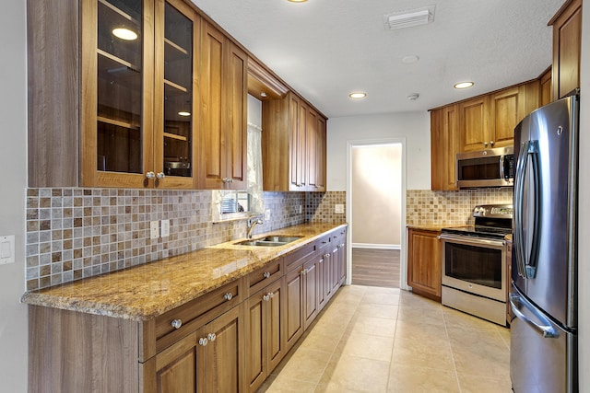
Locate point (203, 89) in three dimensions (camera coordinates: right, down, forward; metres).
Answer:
(-0.53, -0.62, 1.98)

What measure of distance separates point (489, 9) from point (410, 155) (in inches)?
103

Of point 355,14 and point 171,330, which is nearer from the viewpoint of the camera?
point 171,330

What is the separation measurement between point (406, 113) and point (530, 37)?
222 centimetres

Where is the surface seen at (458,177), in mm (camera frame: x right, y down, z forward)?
(1896, -224, 3971)

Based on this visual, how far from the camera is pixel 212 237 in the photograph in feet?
8.69

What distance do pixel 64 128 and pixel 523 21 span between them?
2.52 m

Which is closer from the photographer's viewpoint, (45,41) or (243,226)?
(45,41)

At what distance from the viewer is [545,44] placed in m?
2.39

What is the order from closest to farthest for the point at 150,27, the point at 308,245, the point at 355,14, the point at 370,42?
the point at 150,27, the point at 355,14, the point at 370,42, the point at 308,245

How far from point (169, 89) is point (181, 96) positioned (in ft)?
0.32

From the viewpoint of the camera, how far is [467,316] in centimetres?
357

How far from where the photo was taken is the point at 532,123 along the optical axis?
1.83 m

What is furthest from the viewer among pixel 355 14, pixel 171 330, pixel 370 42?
pixel 370 42

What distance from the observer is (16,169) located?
4.52 ft

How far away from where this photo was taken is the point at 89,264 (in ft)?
5.39

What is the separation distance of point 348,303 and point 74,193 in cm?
318

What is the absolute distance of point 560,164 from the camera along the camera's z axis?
157cm

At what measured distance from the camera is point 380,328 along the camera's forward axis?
3262 millimetres

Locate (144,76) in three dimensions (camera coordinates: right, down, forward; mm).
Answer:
(-681, -541, 1548)

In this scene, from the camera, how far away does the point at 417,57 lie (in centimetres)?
262

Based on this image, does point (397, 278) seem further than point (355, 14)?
Yes

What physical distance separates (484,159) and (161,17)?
3398mm
